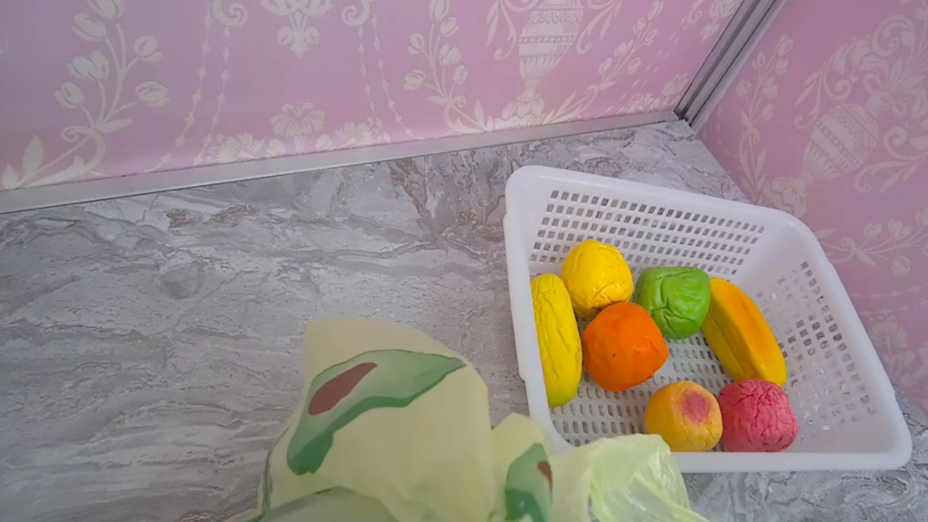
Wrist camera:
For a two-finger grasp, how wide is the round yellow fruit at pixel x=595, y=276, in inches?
2.4 in wide.
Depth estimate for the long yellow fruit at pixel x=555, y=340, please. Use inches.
The camera is 18.0 in from the long yellow fruit at pixel x=555, y=340.
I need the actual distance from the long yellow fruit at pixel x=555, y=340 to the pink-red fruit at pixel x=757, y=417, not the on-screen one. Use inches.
Just about 7.5 in.
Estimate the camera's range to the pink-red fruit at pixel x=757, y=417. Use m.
I'd say 0.465 m.
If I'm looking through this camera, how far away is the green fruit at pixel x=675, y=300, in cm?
50.5 cm or so.
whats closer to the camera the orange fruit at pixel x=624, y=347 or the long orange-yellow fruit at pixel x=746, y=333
The closer one is the orange fruit.
